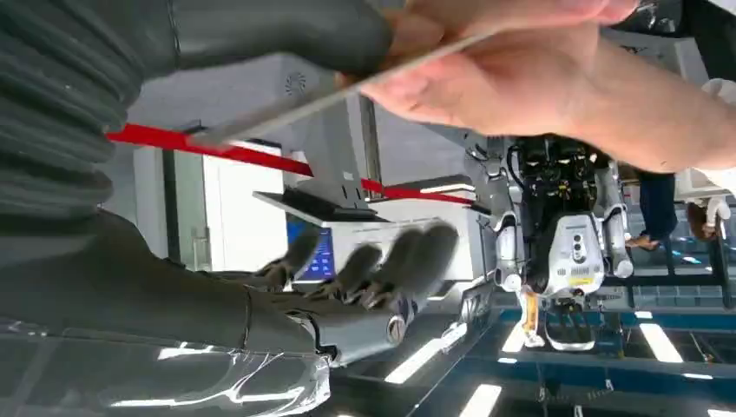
For this photo, is the spot at pixel (356, 208) or the spot at pixel (508, 187) closer to the camera? Answer: The spot at pixel (356, 208)
Tell me the distance between the spot at pixel (508, 187) and the spot at pixel (356, 208). Answer: 0.80 metres
